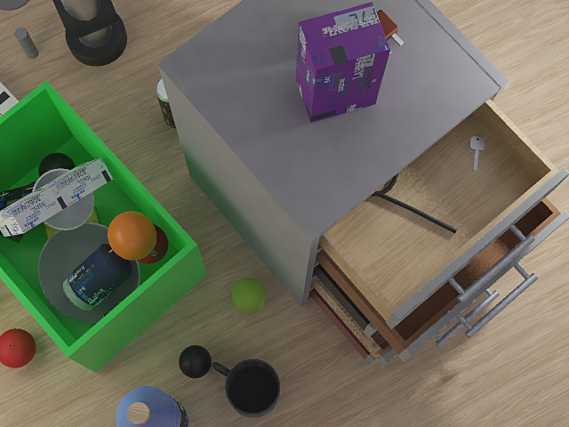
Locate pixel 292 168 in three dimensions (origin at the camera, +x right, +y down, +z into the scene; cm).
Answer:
(1.1, -5.9, 117.0)

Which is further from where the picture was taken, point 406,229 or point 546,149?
point 546,149

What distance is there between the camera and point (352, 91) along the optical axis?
1.126 m

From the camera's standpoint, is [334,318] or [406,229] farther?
[334,318]

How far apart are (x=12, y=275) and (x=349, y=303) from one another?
557 millimetres

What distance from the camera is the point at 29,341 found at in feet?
5.013

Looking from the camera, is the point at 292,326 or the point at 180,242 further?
the point at 292,326

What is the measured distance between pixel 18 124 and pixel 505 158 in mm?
797

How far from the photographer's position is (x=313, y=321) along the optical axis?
1.590 m

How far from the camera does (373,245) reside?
4.047ft

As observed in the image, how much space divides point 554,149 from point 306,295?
1.854 ft

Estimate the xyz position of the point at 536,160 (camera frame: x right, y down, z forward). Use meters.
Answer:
(0.345, -0.072, 1.221)

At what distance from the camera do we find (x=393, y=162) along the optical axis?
3.850ft

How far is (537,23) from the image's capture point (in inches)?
69.25

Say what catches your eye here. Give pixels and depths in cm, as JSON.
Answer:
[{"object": "cylinder", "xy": [26, 43], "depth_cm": 166.4}, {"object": "box", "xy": [340, 61], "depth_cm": 103.6}]

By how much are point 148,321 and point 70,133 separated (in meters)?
0.389

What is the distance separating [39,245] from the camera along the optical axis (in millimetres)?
1621

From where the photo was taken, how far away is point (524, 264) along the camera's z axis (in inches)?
63.90
